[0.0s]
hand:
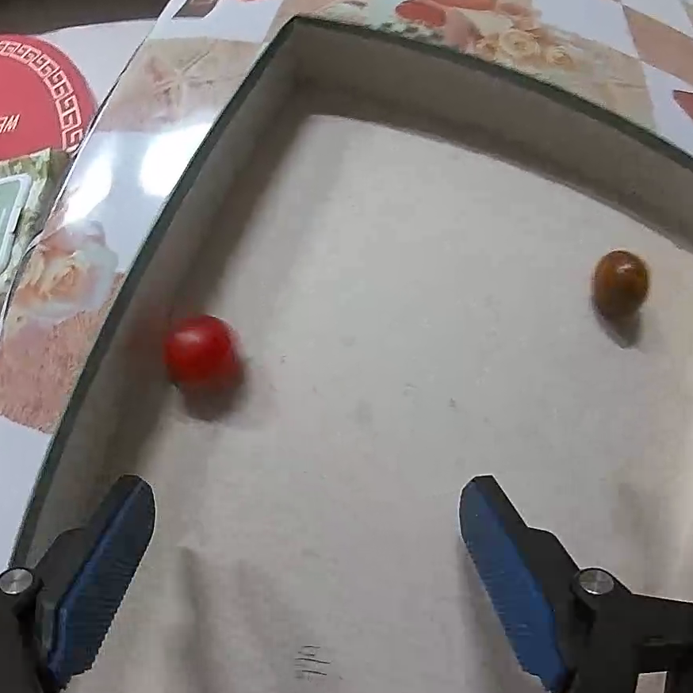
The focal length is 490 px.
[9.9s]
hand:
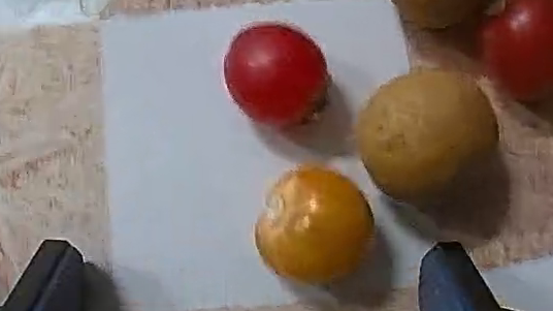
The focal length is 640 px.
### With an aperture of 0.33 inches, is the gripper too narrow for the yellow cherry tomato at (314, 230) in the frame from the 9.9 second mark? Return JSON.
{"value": true}

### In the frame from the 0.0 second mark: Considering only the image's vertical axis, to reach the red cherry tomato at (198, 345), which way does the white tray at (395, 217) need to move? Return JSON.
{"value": "down"}

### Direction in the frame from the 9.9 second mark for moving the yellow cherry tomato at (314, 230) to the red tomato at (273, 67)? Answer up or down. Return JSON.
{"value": "up"}

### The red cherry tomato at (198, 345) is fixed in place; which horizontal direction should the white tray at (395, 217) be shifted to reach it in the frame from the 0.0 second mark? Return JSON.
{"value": "left"}

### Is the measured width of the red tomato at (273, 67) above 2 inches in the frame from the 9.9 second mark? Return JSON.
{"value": false}

